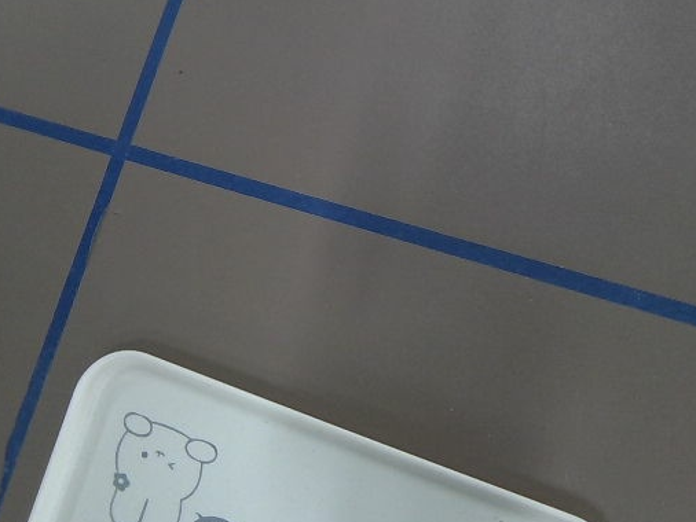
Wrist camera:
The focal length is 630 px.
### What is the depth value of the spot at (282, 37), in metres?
The camera is 0.386 metres from the spot at (282, 37).

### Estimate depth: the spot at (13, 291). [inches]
15.5 inches.

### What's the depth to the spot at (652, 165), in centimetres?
Approximately 34.1 centimetres.

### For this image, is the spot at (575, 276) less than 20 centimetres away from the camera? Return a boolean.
False

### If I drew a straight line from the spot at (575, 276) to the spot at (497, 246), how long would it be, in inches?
My estimate is 1.7 inches.

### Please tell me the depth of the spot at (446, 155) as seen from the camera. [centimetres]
The spot at (446, 155) sits about 36.0 centimetres away.

